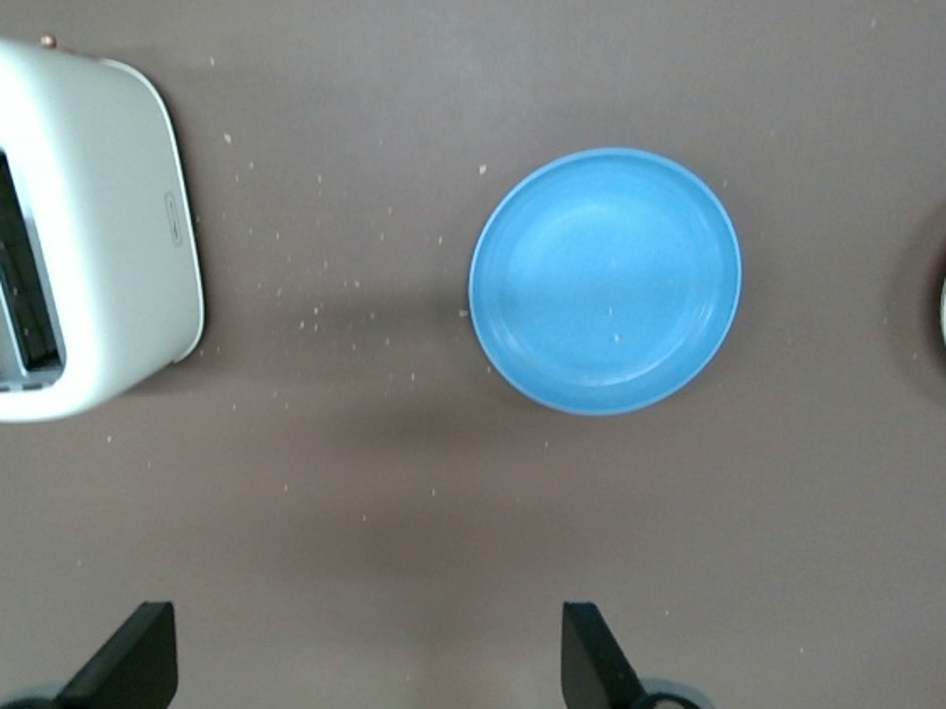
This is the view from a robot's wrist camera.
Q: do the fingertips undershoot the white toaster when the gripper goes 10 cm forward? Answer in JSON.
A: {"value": true}
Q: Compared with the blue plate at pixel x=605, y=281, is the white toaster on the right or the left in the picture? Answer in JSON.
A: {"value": "left"}
